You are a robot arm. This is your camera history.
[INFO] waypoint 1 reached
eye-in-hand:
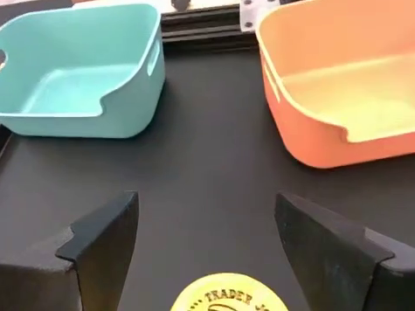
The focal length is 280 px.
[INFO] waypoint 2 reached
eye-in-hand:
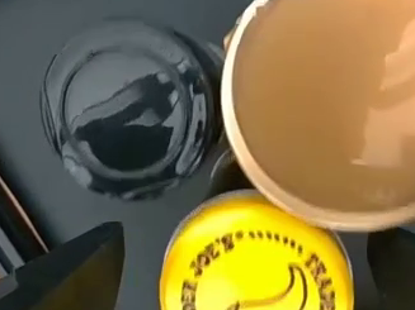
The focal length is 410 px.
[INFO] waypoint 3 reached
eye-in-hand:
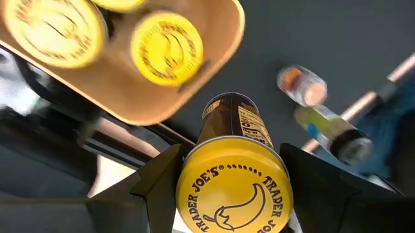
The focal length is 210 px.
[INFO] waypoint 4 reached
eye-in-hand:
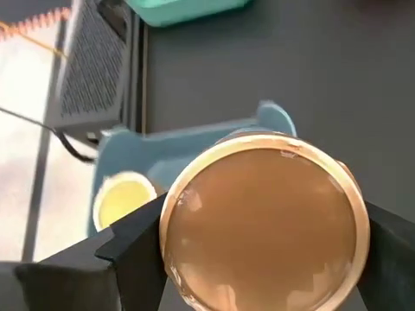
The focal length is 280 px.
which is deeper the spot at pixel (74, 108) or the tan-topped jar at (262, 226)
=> the spot at pixel (74, 108)
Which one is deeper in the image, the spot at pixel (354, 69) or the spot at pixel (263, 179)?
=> the spot at pixel (354, 69)
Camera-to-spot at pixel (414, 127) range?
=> 0.28 metres
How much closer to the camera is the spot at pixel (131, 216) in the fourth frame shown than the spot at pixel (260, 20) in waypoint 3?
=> 0.16 metres
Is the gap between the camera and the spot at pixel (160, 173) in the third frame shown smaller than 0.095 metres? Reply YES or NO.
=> YES
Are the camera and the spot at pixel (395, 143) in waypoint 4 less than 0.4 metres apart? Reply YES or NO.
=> YES
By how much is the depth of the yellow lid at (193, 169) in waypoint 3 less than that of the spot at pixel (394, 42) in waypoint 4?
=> 0.23 metres
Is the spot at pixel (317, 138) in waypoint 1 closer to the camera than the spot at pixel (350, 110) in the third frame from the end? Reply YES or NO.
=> NO
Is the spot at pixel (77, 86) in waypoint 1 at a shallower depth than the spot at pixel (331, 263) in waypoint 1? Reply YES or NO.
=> NO
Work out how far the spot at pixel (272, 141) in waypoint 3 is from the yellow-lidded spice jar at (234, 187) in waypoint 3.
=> 0.29 metres
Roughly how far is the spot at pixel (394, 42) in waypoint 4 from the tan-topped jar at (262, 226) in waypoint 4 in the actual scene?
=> 0.35 metres
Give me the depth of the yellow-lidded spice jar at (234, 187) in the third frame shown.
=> 0.08 metres
